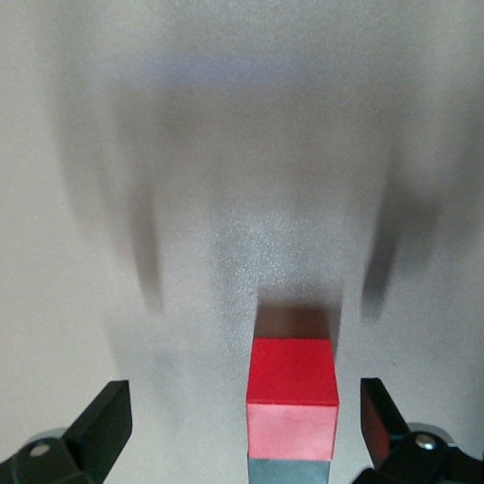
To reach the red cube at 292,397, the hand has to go right.
